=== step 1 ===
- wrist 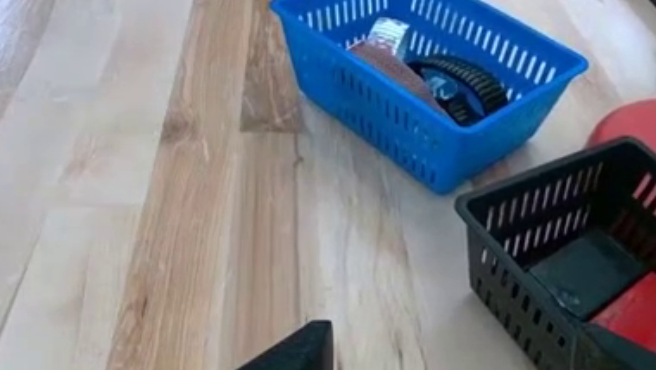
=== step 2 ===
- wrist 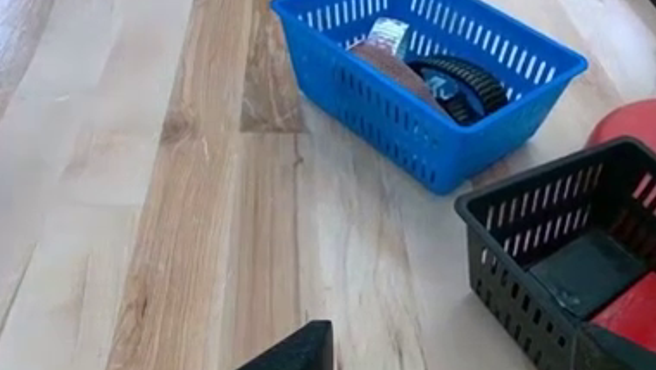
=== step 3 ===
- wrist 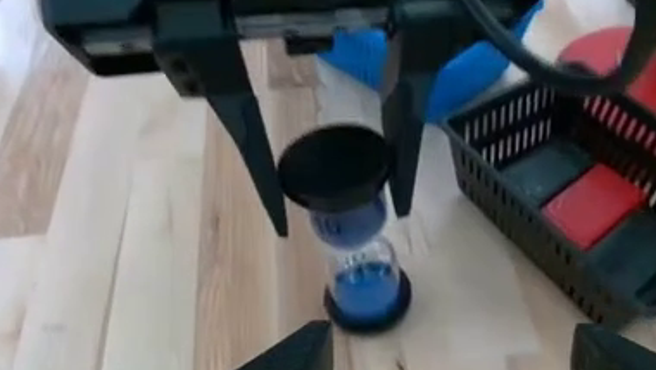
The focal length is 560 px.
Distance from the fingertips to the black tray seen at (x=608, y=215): 24.0 cm.
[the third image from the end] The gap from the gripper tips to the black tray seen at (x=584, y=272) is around 17.6 cm.
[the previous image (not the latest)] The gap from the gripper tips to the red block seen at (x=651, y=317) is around 17.3 cm.
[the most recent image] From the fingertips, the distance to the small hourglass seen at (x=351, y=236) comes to 12.7 cm.
